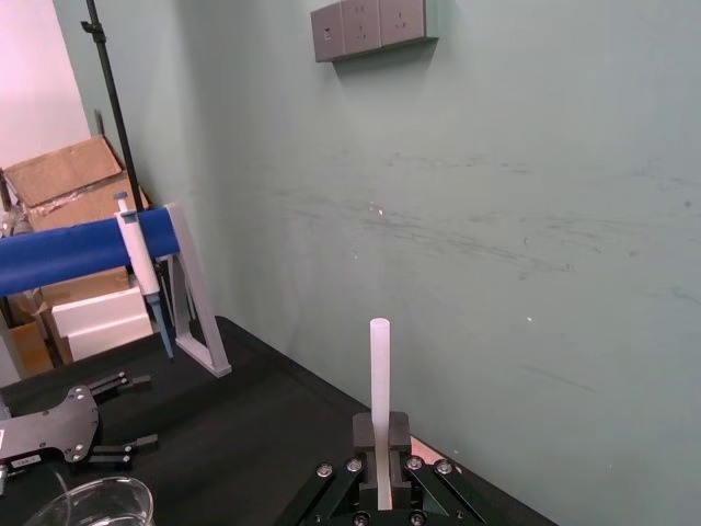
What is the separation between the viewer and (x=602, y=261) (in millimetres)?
583

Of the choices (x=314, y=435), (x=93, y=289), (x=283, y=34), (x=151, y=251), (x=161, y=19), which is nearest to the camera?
(x=314, y=435)

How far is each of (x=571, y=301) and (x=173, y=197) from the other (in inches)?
59.80

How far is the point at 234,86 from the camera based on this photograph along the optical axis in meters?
1.142

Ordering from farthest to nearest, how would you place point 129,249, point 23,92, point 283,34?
point 23,92
point 283,34
point 129,249

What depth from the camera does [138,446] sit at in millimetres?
413

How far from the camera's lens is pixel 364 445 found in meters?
0.154

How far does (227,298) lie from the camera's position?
5.174 feet

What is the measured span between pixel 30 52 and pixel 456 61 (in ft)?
7.865

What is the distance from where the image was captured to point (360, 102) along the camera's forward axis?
82.9 centimetres

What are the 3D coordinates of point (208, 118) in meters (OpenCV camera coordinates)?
(-0.441, -0.457, 1.297)

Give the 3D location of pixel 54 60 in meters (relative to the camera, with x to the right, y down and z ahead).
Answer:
(-1.531, -1.066, 2.178)

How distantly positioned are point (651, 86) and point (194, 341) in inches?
30.54

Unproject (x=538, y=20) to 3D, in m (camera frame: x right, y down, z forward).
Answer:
(0.241, -0.328, 0.560)

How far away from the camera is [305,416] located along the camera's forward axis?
0.593m

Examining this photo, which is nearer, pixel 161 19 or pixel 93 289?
pixel 161 19

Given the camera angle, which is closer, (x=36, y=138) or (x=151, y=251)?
(x=151, y=251)

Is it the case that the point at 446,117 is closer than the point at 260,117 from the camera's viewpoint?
Yes

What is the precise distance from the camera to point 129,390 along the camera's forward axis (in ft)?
1.544

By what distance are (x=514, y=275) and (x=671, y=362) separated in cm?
23.4

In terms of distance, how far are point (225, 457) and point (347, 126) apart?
0.641 meters

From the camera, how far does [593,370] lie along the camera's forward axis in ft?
2.081

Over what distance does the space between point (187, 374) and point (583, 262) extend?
634 millimetres
